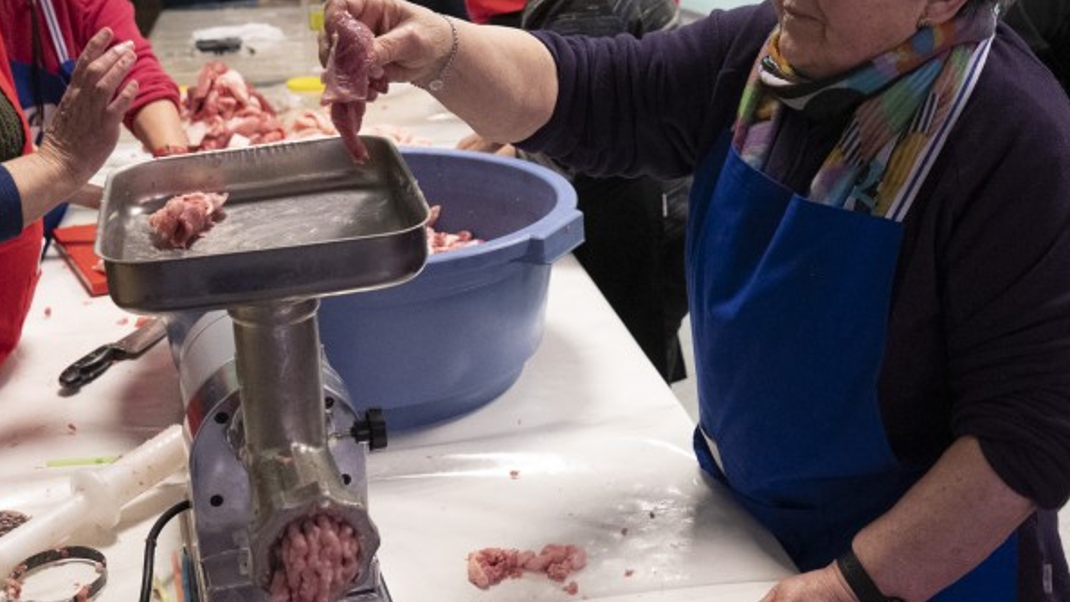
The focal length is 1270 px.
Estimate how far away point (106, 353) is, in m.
1.565
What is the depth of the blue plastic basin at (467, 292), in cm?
139.5
